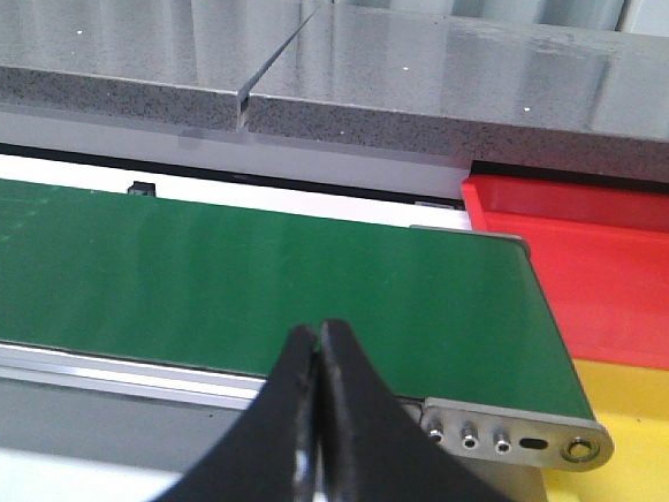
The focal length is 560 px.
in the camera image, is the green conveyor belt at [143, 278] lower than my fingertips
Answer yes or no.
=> No.
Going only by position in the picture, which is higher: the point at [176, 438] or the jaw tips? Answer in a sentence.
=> The jaw tips are higher in the picture.
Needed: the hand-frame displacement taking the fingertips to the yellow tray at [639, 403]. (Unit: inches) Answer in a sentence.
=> From the current fingertip position, the yellow tray at [639, 403] is reached by moving 7.3 inches right, 5.8 inches down and 6.6 inches forward.
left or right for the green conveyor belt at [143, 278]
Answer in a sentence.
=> With the gripper as reference, the green conveyor belt at [143, 278] sits to the left.
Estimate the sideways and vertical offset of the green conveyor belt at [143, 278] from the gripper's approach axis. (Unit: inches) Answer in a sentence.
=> The sideways and vertical offset from the gripper's axis to the green conveyor belt at [143, 278] is 3.8 inches left and 2.8 inches down.
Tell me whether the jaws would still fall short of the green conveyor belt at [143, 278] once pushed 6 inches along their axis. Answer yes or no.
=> yes
